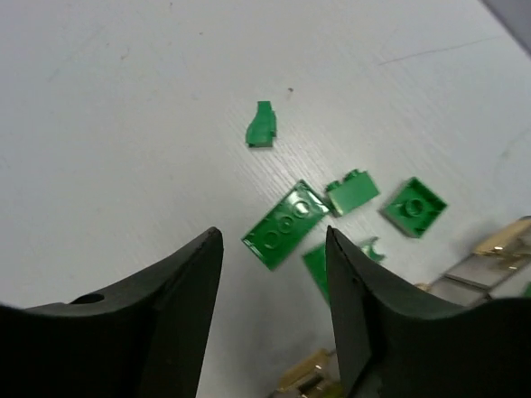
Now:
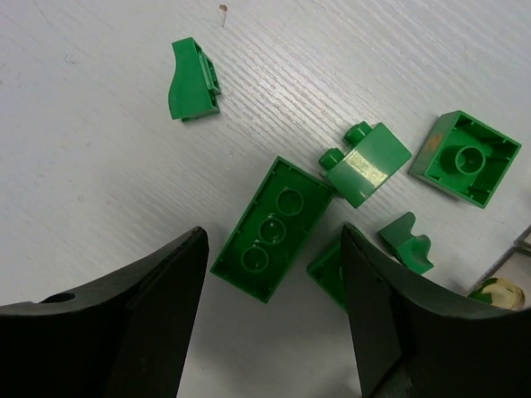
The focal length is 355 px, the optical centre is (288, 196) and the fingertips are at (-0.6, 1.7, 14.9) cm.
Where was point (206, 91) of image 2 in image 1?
[269, 132]
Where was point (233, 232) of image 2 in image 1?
[262, 218]
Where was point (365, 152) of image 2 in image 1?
[351, 185]
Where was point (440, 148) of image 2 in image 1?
[398, 196]
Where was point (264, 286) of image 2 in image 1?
[272, 260]
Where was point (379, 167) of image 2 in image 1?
[358, 195]
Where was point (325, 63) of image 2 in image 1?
[342, 134]
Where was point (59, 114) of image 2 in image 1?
[176, 125]
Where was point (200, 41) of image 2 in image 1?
[272, 105]
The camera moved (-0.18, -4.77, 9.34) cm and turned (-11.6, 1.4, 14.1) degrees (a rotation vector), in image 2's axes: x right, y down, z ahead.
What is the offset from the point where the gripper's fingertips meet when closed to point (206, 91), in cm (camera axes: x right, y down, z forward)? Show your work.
Match in image 1: (269, 132)
Lens distortion: small
Corrected for the turn = (269, 132) rotated by (11.6, -1.4, -14.1) degrees = (234, 63)
Shift in x = 234 - 206 = 28 px
Pixels from centre = 234 - 288 = -54 px
Depth = (focal length · move right - pixels from centre · move ahead) / shift = (355 · (-0.18) - (-54) · 9.34) / 28 = (-63.9 - (-504.36)) / 28 = 440.46 / 28 = 15.7 cm
Right of the camera = (x - centre x) · depth / focal length = (206 - 288) · 15.7 / 355 = -3.6 cm
Down from the camera = (y - centre y) · depth / focal length = (91 - 196) · 15.7 / 355 = -4.6 cm
Offset = (right, down, depth) - fingertips = (-3.6, -4.6, 15.7) - (-0.6, 1.7, 14.9) = (-3.0, -6.3, 0.8) cm
Between the fingers? no
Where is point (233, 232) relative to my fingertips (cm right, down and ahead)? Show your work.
Match in image 1: (262, 218)
Lens distortion: small
Corrected for the turn = (262, 218) rotated by (11.6, -1.4, -14.1) degrees = (250, 153)
Shift in y = 153 - 232 = -79 px
Pixels from centre = 153 - 196 = -43 px
Depth = (focal length · move down - pixels from centre · move ahead) / shift = (355 · (-4.77) - (-43) · 9.34) / (-79) = (-1693.35 - (-401.62)) / (-79) = -1291.73 / (-79) = 16.4 cm
Right of the camera = (x - centre x) · depth / focal length = (233 - 288) · 16.4 / 355 = -2.5 cm
Down from the camera = (y - centre y) · depth / focal length = (232 - 196) · 16.4 / 355 = 1.7 cm
Offset = (right, down, depth) - fingertips = (-2.5, 1.7, 16.4) - (-0.6, 1.7, 14.9) = (-1.9, 0.0, 1.5) cm
Between the fingers? maybe
